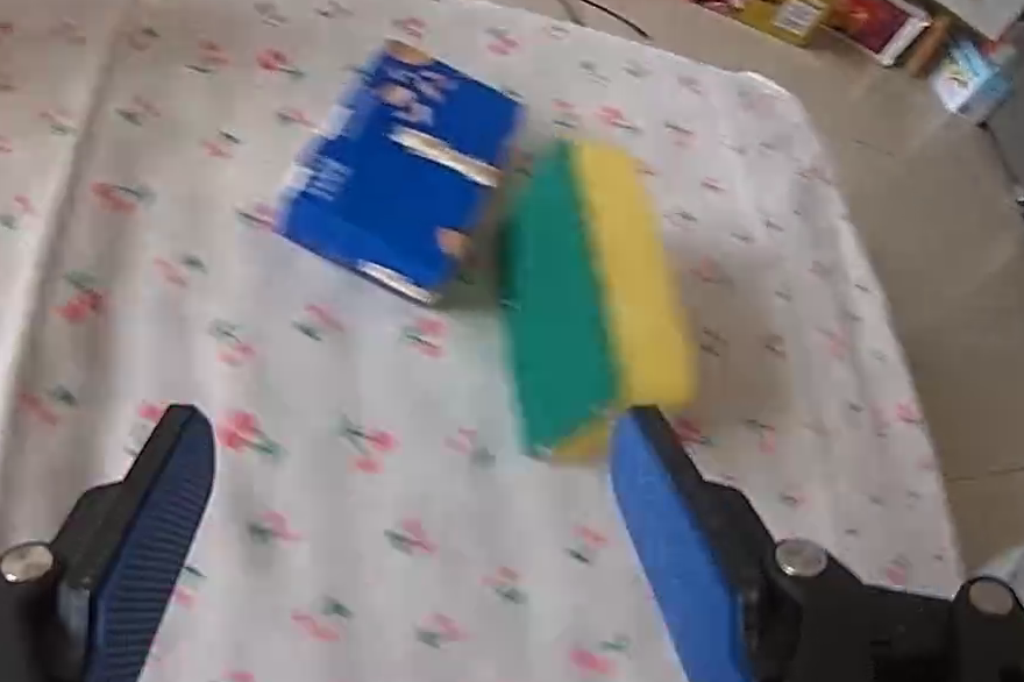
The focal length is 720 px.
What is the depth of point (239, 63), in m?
0.273
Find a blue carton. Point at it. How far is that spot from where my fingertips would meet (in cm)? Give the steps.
Where the fingertips would meet: pixel (408, 425), depth ~ 13.1 cm
Blue carton: pixel (397, 180), depth ~ 23.5 cm
Ahead = object depth - fingertip depth = 23.5 - 13.1 = 10.4 cm
Right of the fingertips ~ -0.4 cm
Down from the fingertips ~ -5.4 cm
Total distance = sqrt(ahead**2 + right**2 + down**2) = sqrt(10.4**2 + (-0.4)**2 + (-5.4)**2) = 11.7 cm
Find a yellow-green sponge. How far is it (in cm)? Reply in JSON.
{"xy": [598, 332], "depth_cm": 18.8}
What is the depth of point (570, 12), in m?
0.935
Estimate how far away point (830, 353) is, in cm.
28.5
